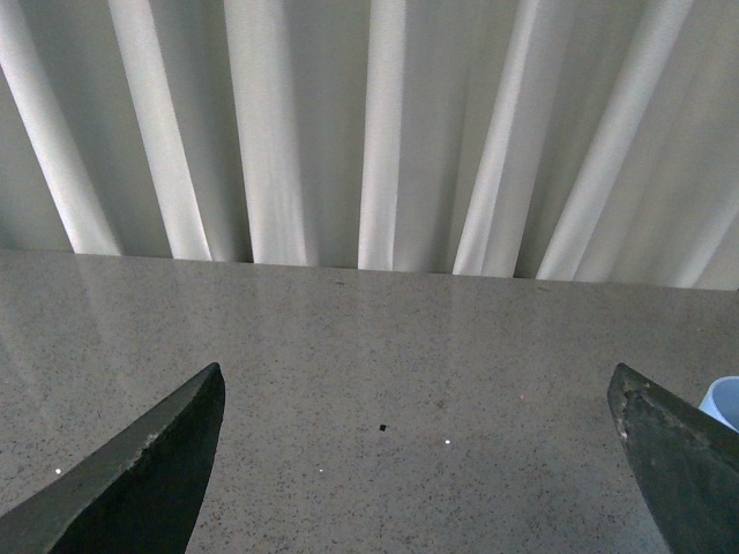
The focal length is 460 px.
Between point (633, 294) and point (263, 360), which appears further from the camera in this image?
point (633, 294)

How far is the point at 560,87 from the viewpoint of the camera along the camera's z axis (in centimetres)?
51.6

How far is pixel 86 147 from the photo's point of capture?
0.61 meters

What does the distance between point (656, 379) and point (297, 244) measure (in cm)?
46.9

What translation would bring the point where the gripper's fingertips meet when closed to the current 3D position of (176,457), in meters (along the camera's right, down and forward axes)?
(-0.042, 0.008, -0.024)

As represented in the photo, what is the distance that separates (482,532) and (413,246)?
39.2 cm

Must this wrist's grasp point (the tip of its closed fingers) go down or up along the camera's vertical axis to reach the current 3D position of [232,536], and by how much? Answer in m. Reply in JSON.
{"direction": "down", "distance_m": 0.165}

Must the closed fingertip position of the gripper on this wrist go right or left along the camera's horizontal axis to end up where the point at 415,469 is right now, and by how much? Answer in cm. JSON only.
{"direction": "right", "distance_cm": 3.0}

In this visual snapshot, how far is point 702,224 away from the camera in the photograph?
60.1 cm

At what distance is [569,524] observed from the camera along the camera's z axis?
34.9cm

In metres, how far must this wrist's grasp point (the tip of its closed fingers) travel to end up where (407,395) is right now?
0.37

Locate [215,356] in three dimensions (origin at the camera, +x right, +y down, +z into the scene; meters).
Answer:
(-0.168, 0.079, 0.503)

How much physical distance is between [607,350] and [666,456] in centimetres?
50.0

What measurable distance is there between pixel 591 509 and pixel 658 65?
43.5 centimetres

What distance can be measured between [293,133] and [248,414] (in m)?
0.33

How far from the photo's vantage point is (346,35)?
20.38 inches

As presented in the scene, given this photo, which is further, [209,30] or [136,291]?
[136,291]

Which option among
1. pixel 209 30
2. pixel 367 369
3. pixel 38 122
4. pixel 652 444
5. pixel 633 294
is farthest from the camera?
pixel 633 294

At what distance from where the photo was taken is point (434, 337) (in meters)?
0.54

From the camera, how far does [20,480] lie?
0.37m

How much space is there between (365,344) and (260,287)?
0.604 feet

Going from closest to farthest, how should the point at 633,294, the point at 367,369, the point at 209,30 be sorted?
the point at 367,369 < the point at 209,30 < the point at 633,294

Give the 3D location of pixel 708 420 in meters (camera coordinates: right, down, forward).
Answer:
(0.059, 0.024, 0.079)

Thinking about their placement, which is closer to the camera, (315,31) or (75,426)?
(75,426)

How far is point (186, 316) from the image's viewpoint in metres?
0.56

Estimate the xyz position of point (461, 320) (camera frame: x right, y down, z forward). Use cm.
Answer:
(11.4, 4.5, 57.1)

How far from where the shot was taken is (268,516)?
13.81 inches
